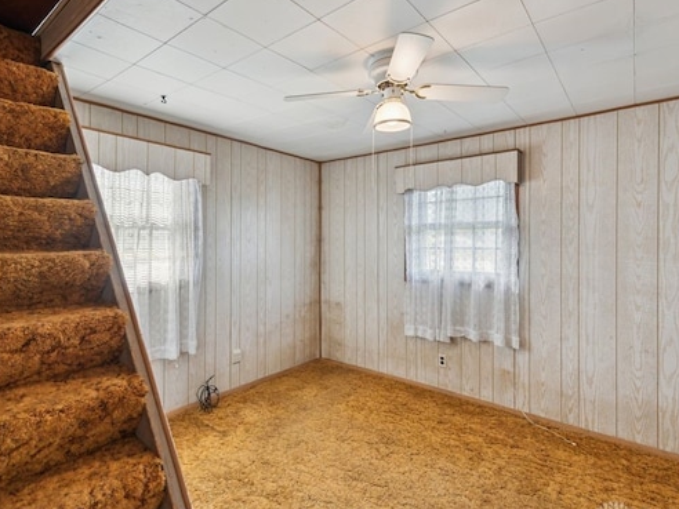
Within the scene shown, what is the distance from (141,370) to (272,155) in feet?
10.3

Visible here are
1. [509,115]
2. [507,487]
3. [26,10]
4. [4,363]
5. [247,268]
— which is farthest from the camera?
[247,268]

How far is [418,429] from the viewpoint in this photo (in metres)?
3.11

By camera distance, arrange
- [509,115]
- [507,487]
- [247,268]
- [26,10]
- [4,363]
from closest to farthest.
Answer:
[4,363], [26,10], [507,487], [509,115], [247,268]

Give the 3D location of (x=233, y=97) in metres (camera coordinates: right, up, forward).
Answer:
(-0.73, 1.08, 2.53)

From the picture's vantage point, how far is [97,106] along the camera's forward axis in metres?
2.59

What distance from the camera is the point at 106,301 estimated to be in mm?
1345

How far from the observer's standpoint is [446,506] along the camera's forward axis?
2253 millimetres

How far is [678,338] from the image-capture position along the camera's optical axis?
112 inches

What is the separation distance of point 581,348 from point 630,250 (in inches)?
32.2

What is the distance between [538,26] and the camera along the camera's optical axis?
70.9 inches

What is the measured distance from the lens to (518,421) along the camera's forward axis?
331 centimetres

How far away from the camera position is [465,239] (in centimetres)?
356

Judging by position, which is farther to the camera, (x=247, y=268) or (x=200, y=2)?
(x=247, y=268)

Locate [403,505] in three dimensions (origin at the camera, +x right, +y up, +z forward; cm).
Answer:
(35, -141, 225)

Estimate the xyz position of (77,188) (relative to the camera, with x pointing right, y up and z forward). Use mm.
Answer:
(-1068, 270, 1459)

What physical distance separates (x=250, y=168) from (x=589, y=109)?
2.86 metres

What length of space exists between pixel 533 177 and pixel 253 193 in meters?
2.53

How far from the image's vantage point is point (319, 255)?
15.3 feet

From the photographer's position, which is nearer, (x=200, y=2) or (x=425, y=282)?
(x=200, y=2)

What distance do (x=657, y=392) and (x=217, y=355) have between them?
3376mm

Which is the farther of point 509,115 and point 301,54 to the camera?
point 509,115

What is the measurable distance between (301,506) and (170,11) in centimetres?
259
